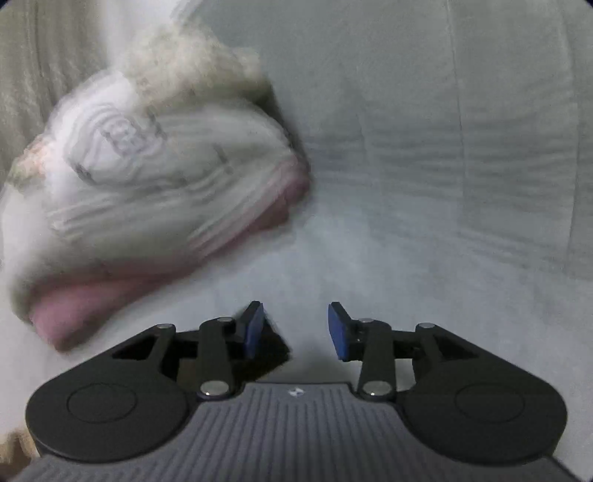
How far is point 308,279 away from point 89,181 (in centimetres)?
30.5

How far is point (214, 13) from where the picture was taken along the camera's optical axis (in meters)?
0.473

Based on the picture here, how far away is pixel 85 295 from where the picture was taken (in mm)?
275

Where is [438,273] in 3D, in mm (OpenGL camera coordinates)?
(136, -29, -243)

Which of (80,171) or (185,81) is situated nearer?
(80,171)

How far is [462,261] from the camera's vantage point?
24.1 cm

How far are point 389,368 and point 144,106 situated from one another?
42.6cm

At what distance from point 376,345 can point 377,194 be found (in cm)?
31.2

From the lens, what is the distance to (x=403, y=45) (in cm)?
24.7

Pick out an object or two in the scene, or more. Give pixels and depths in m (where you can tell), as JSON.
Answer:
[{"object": "sweater", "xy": [276, 350]}, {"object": "grey sheet", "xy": [426, 282], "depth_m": 0.241}]

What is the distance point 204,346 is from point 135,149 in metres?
0.341

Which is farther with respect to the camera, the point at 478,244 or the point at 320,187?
the point at 320,187

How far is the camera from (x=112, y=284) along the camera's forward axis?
29.6 cm

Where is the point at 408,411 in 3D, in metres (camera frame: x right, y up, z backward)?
(0.023, -0.035, -0.047)

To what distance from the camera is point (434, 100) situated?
0.253 m

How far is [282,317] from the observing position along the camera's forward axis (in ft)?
0.872

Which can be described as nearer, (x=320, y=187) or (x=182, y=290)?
(x=182, y=290)

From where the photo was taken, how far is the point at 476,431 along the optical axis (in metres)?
0.036
